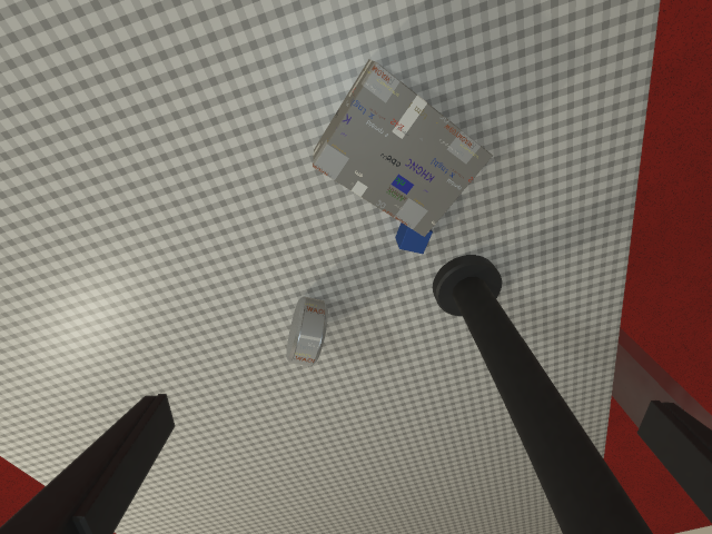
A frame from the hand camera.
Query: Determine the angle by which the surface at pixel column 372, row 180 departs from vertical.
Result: 90 deg
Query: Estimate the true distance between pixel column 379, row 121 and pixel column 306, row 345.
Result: 25.8cm
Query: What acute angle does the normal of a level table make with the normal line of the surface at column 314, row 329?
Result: 45 deg
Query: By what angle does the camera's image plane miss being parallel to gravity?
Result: 58 deg
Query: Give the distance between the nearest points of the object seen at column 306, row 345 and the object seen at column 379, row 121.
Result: 14.7cm
